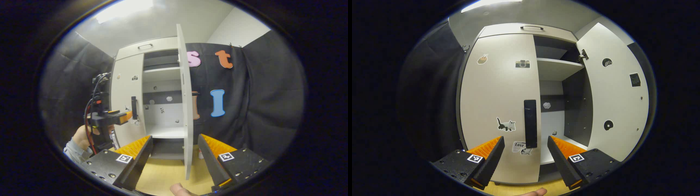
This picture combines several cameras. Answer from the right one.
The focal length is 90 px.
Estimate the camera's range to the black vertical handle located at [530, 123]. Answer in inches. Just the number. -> 8.0
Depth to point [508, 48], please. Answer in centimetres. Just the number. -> 25.6
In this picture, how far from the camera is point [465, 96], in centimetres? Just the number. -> 22.2
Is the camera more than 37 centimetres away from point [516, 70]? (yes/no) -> no
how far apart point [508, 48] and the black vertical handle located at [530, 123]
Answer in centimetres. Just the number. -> 28.5
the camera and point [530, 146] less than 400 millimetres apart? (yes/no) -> yes
